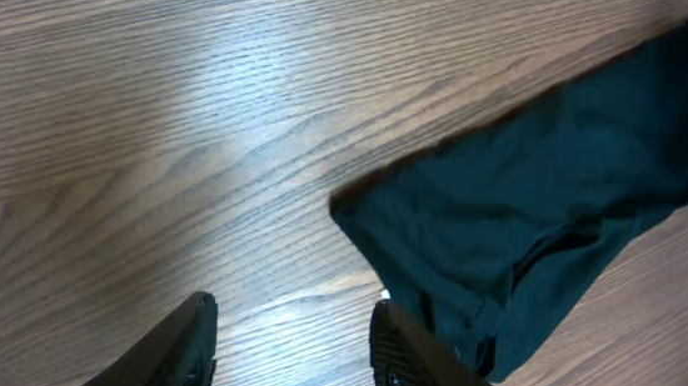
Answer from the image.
The fingertips would draw level with the dark fabric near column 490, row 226 after a forward move of 186 mm.
With respect to the gripper tips, the lateral displacement of the dark fabric is 148 mm to the right.
